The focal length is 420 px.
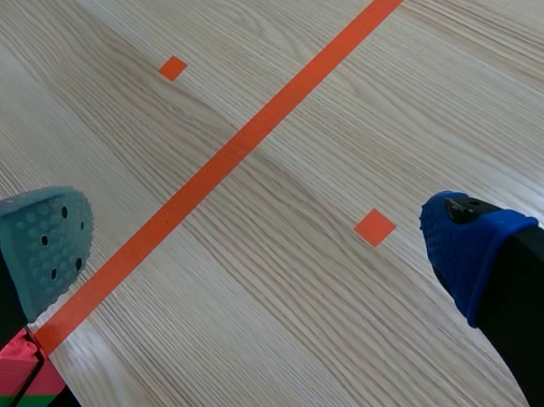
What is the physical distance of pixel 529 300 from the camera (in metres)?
0.075

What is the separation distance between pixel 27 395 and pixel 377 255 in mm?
252

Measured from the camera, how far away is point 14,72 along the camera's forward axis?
15.74 inches

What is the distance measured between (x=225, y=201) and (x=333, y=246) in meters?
0.085

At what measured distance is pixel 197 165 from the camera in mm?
322

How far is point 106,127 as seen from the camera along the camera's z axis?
1.159 feet

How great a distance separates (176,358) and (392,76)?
254 mm

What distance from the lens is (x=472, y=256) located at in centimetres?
8.8

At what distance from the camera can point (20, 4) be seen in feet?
1.429

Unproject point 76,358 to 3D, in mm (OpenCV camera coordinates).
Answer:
(-129, 103, 286)

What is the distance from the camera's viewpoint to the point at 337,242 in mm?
280

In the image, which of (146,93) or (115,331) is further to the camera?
(146,93)

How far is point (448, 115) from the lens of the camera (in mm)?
297

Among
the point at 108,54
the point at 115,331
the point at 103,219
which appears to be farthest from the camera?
the point at 108,54

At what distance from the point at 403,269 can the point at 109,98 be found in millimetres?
278

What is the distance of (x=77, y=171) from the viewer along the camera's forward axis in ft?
1.123

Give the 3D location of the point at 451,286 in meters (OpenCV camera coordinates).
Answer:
(0.043, 0.020, 0.099)

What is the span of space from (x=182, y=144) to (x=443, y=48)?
21.8cm

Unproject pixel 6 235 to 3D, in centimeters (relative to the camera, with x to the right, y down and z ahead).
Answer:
(-5.4, 0.6, 8.7)

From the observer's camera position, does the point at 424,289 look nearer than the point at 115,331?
Yes

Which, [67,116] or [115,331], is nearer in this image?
[115,331]

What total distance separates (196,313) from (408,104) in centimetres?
21.1

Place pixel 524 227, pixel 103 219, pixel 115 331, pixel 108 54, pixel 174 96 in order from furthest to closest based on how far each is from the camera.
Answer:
1. pixel 108 54
2. pixel 174 96
3. pixel 103 219
4. pixel 115 331
5. pixel 524 227
